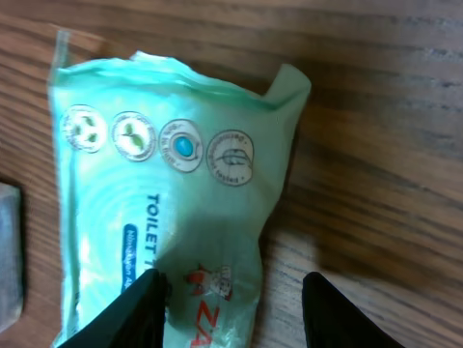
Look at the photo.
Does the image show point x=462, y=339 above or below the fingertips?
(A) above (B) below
B
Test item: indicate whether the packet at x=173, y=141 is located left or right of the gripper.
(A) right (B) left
B
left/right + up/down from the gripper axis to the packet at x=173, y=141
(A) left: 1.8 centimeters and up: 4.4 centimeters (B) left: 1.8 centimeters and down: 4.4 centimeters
A
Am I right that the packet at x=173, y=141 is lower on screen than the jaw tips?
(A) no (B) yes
A
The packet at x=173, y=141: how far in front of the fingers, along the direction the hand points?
0.8 centimeters
